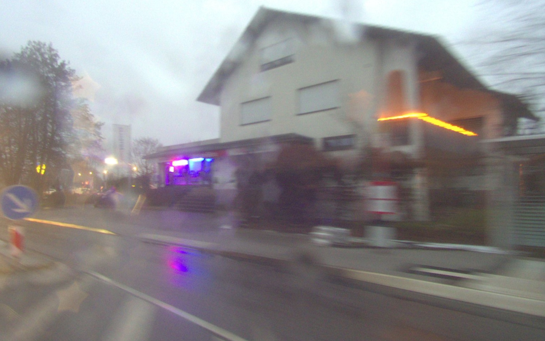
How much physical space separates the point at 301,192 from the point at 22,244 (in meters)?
9.27

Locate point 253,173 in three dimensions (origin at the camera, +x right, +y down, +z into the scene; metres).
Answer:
(-0.76, 0.12, 14.26)

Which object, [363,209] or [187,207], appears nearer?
[363,209]

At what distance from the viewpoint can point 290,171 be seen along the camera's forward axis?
1308 centimetres

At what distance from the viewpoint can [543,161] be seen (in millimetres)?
9058

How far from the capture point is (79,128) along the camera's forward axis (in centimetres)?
3686

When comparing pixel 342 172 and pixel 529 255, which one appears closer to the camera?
pixel 529 255

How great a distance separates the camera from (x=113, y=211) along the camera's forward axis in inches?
938

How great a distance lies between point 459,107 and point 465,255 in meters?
16.1

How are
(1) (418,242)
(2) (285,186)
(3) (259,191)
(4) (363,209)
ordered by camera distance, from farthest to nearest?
1. (2) (285,186)
2. (3) (259,191)
3. (4) (363,209)
4. (1) (418,242)

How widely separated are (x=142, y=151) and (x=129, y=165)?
1706 centimetres

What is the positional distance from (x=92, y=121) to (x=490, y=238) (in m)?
40.0

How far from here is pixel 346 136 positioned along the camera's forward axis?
1671 centimetres

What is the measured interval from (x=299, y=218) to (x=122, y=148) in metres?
16.3

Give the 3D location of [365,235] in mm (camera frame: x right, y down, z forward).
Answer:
(2924, 2016, 11420)

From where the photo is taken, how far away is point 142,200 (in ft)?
78.9

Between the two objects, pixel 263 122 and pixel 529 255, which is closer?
pixel 529 255

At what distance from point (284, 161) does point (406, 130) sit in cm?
569

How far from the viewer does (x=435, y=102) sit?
71.5 feet

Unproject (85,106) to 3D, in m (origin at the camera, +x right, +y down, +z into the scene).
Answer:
(-21.98, -7.35, 40.11)

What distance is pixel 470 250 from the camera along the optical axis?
8.89 metres

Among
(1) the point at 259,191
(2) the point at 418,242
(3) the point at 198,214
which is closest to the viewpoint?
(2) the point at 418,242

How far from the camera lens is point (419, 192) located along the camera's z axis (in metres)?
11.2
